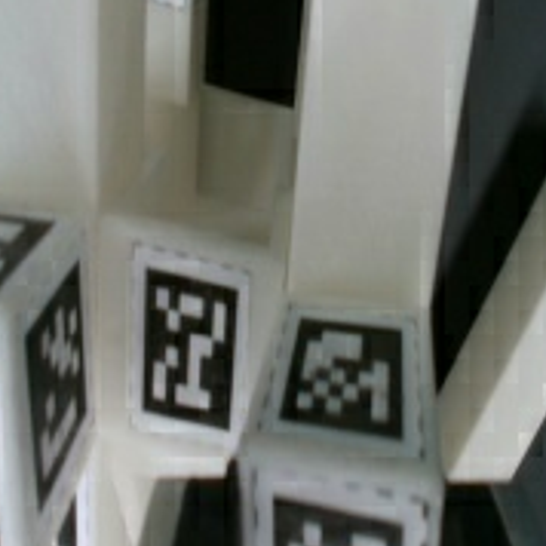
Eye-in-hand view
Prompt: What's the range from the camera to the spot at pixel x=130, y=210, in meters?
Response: About 0.112 m from the camera.

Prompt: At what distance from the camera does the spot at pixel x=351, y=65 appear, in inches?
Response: Estimated at 3.5 in.

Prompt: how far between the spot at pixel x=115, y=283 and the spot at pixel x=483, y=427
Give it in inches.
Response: Somewhere around 5.5 in.

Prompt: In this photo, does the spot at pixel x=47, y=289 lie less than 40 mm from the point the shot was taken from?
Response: no

